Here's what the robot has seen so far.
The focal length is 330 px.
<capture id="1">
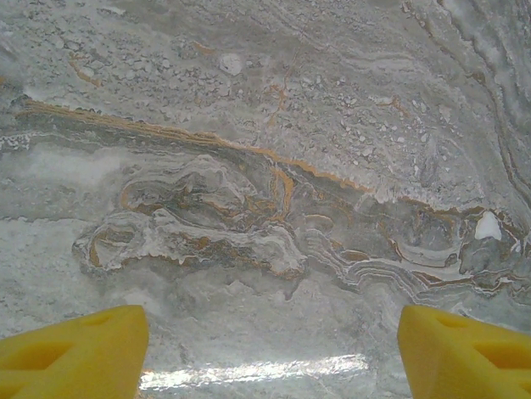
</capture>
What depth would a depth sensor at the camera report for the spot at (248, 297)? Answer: 16.1 cm
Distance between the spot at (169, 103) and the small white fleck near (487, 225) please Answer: 19.7 cm
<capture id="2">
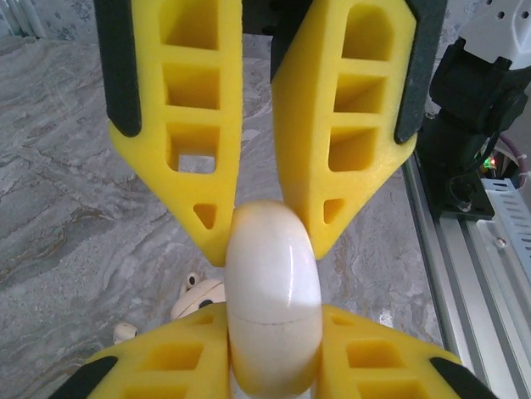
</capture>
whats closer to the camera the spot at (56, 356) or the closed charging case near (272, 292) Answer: The closed charging case near (272, 292)
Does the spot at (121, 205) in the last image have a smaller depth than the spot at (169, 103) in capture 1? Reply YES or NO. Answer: NO
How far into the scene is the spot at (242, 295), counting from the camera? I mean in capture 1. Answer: 16.1 cm
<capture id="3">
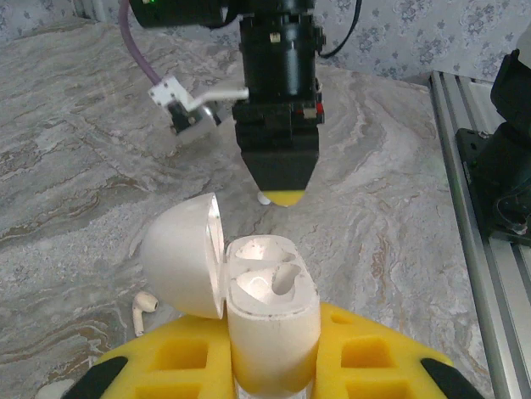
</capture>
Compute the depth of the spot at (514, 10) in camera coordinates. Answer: 53.8 cm
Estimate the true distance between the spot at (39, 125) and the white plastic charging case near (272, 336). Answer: 45.5 cm
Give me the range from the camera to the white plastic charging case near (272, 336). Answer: 6.3 cm
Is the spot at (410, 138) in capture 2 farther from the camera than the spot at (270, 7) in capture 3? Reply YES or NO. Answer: NO
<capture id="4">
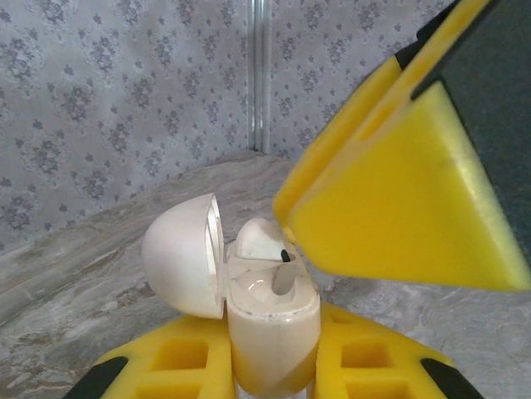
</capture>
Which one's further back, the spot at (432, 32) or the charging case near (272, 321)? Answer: The spot at (432, 32)
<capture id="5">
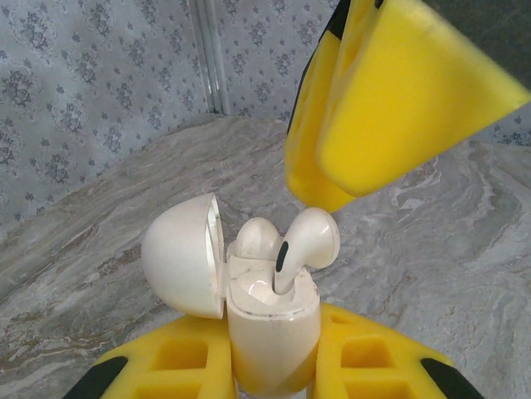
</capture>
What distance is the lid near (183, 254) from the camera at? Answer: 6.5 cm
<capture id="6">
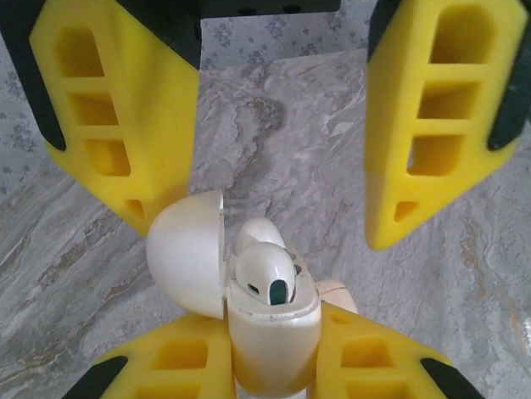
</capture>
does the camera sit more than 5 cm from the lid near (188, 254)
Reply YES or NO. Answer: YES
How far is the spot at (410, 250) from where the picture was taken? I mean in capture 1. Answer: 18.7 cm
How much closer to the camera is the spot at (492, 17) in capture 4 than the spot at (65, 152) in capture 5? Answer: 50.2 cm
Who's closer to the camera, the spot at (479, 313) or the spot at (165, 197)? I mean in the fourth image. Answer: The spot at (479, 313)
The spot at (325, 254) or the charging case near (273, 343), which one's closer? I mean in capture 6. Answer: The charging case near (273, 343)
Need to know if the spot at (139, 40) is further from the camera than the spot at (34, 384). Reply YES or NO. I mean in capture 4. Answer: YES
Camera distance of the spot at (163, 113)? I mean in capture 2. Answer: 6.3 cm
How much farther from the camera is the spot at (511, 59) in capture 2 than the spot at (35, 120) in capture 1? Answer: 15.8 cm
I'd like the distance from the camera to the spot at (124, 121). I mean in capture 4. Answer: 55.7 cm
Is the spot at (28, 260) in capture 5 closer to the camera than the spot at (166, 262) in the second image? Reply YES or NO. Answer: NO
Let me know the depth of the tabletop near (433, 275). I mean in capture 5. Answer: 33.6 cm
